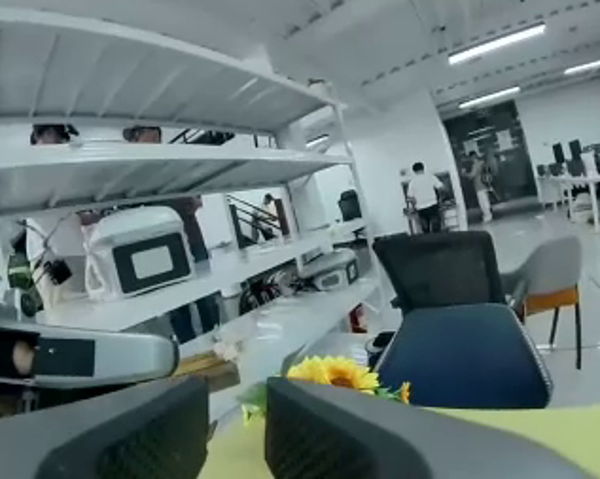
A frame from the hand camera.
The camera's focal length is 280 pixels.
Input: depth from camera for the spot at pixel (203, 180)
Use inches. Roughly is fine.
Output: Approximately 54 in.
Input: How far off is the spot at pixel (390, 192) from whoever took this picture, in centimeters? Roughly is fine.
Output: Approximately 536 cm.
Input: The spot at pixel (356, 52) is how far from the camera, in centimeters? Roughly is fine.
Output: Approximately 314 cm.
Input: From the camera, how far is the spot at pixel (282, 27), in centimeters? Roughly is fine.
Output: Approximately 235 cm.
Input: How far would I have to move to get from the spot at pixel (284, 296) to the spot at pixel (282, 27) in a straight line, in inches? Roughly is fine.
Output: Approximately 95 in.
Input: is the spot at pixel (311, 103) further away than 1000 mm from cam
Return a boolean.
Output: True
